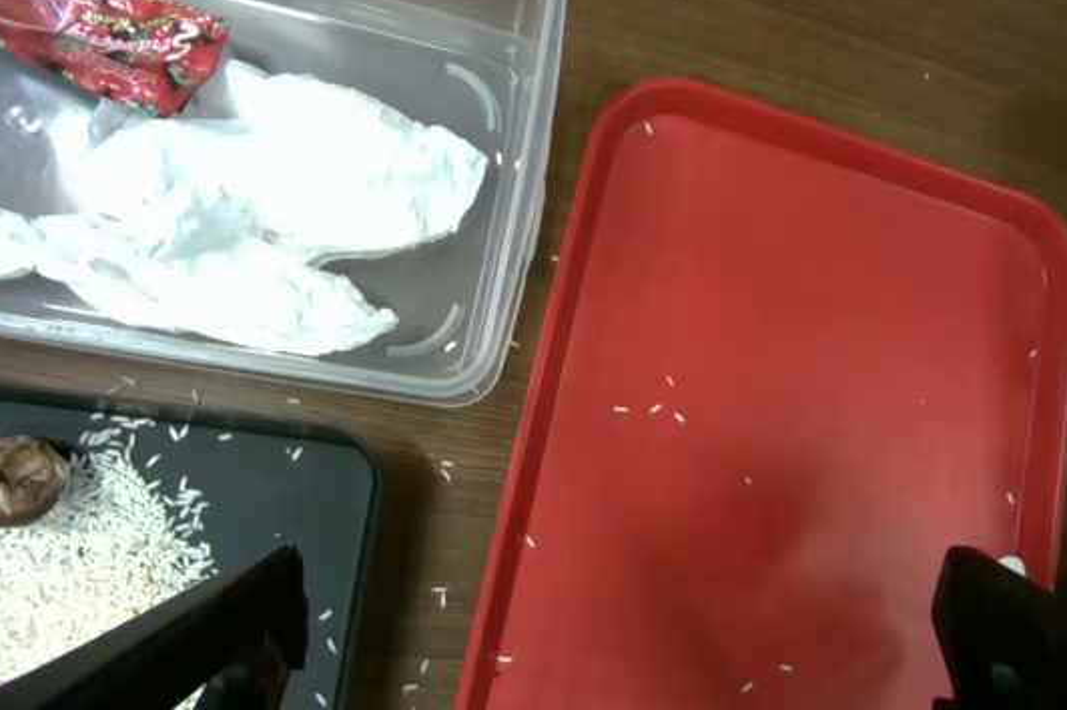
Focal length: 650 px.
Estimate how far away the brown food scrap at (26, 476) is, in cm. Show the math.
True span ≈ 3.4 cm
Edges: (26, 436), (26, 522)
Span in the image = 522 - 436 = 86 px
Depth = focal length * true span / span in the image = 650 * 3.4 / 86 = 25.7 cm
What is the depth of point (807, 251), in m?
0.355
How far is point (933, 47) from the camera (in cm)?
39.0
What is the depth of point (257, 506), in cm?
28.5
